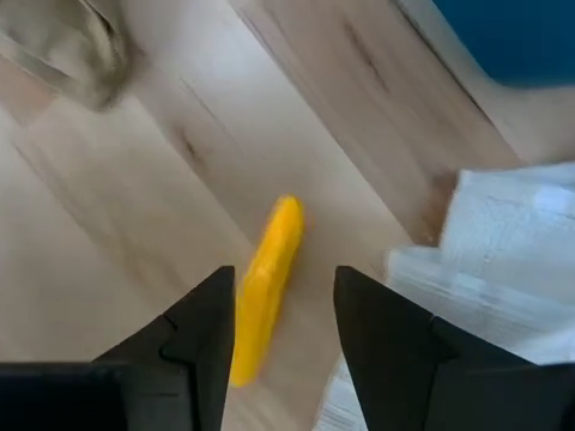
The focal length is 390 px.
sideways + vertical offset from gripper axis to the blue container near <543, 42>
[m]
right 0.060 meters; up 0.064 meters
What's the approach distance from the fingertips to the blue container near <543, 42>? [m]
0.006 meters
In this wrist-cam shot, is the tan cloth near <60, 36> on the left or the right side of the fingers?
left
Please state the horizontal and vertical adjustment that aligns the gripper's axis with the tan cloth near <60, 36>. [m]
left 0.077 meters; up 0.069 meters
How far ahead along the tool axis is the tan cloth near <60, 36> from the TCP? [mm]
48 millimeters
